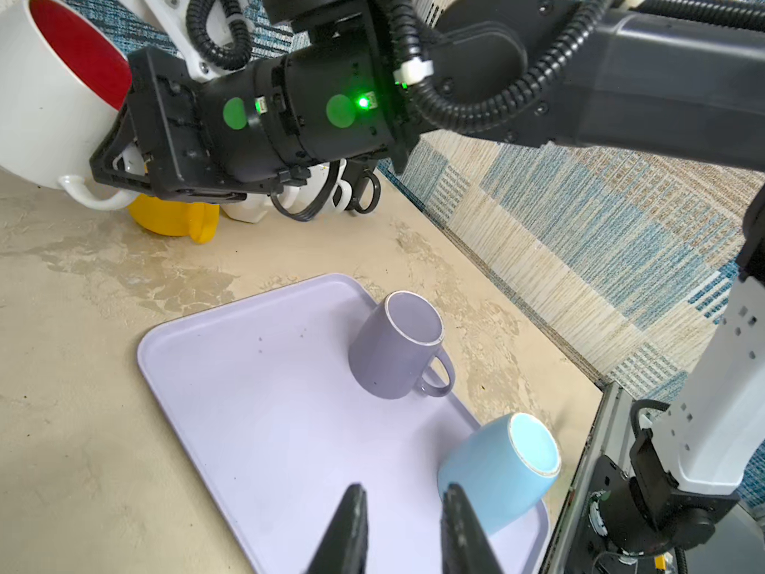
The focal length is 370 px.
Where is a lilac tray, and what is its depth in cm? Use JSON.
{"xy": [283, 431], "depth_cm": 34.4}
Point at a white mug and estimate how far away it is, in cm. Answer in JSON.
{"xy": [31, 92], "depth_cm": 21.4}
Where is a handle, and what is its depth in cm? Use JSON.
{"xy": [428, 387], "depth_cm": 44.1}
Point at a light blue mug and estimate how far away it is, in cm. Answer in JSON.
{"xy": [502, 464], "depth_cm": 32.6}
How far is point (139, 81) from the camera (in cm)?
18.7
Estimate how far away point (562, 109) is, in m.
0.182
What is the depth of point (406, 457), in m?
0.388
